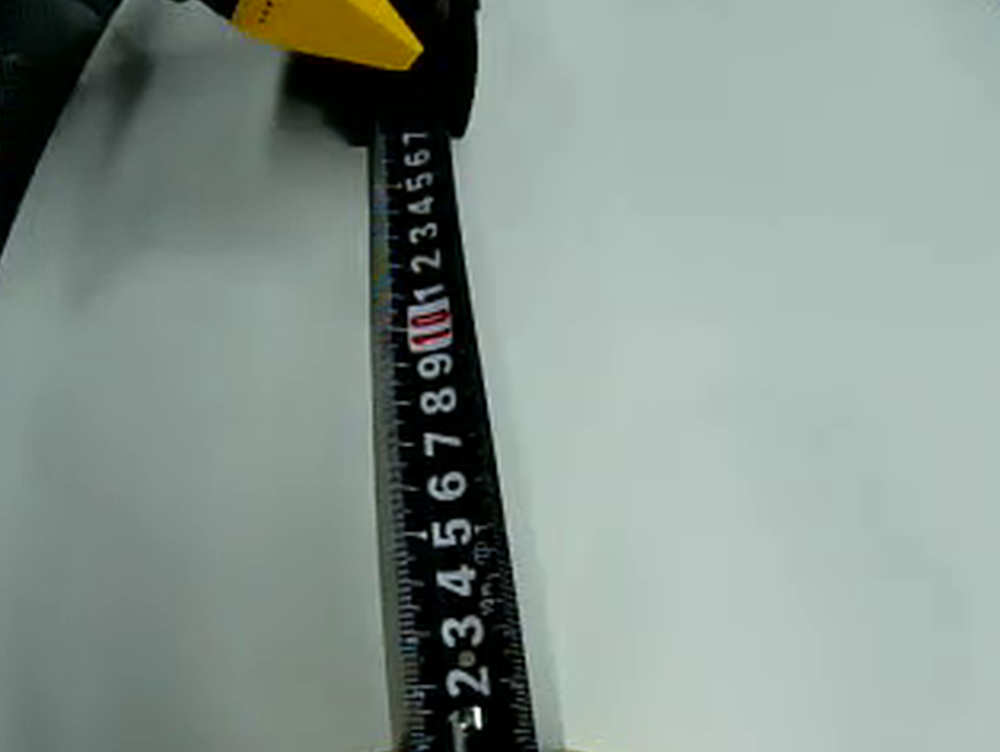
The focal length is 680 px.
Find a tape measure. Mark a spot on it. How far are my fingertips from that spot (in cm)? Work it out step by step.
Where the fingertips would meet: pixel (503, 726), depth ≈ 12.5 cm
Tape measure: pixel (469, 740), depth ≈ 10.7 cm
Ahead = object depth - fingertip depth = 10.7 - 12.5 = -1.8 cm
Right of the fingertips ≈ -0.6 cm
Down from the fingertips ≈ -0.6 cm
Total distance = √(ahead² + right² + down²) = √((-1.8)² + (-0.6)² + (-0.6)²) = 2.0 cm
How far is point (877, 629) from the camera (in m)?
0.13
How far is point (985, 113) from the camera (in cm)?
20.9
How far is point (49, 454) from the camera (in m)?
0.16
